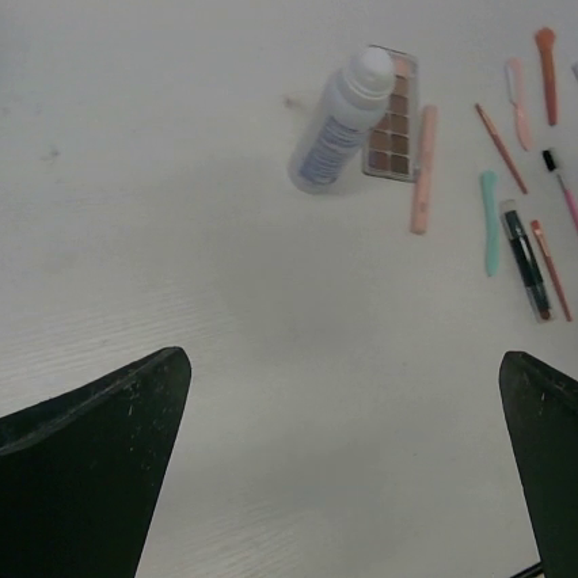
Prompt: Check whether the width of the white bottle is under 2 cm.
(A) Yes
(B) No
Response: B

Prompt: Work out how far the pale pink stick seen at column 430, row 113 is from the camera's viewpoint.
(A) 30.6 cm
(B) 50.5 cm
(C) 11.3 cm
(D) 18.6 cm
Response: B

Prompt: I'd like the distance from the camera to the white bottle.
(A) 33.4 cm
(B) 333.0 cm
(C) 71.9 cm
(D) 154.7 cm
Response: A

